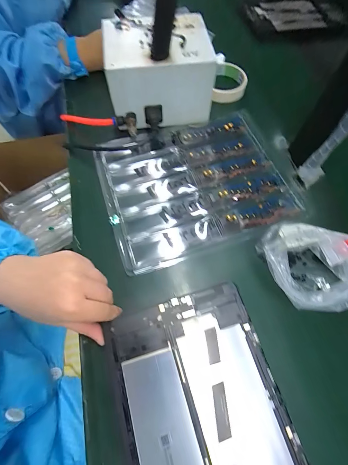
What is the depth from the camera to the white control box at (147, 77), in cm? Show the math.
Edge pixels: (144, 18), (144, 128)
Physical size across the view ≈ 18.1 cm
Size in pixels = 128 - 18 = 110 px
Focal length ≈ 240 px
Depth = focal length × physical size / size in pixels = 240 × 18.1 / 110 = 39.5 cm
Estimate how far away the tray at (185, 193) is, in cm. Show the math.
Edge pixels: (121, 260), (297, 192)
Physical size across the view ≈ 28.5 cm
Size in pixels = √((297 - 121)² + (260 - 192)²) = 189 px
Depth = focal length × physical size / size in pixels = 240 × 28.5 / 189 = 36.2 cm
